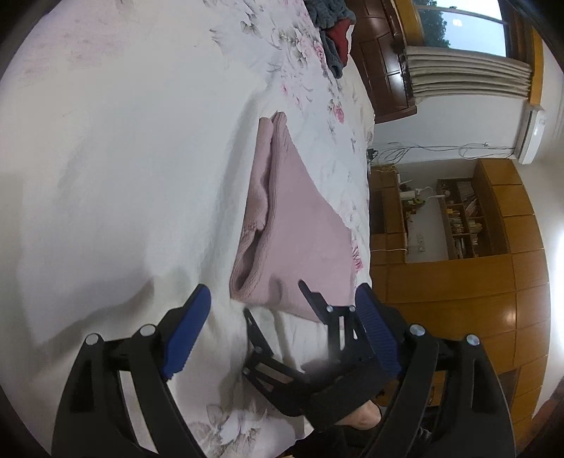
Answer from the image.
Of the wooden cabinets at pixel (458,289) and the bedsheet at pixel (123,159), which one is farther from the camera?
wooden cabinets
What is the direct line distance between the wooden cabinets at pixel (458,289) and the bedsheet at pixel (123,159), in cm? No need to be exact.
216
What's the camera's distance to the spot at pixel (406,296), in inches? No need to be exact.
64
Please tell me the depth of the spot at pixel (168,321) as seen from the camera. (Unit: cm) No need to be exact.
8
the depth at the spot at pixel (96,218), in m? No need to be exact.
0.09
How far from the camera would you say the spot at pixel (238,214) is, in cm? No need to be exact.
21
